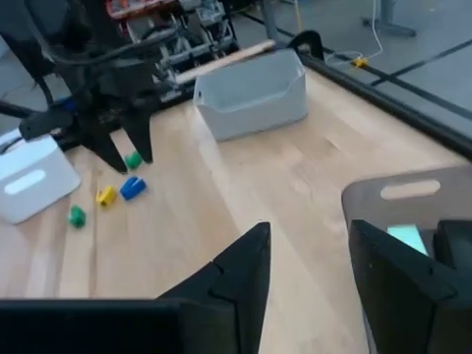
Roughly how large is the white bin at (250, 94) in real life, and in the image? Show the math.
Real span ≈ 17.9 cm
Edges: (200, 111), (304, 81)
Span in pixels = sqrt((304 - 200)^2 + (111 - 81)^2) = 108 px
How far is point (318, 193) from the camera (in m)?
0.426
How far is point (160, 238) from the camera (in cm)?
42.8
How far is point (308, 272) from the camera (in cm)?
34.1
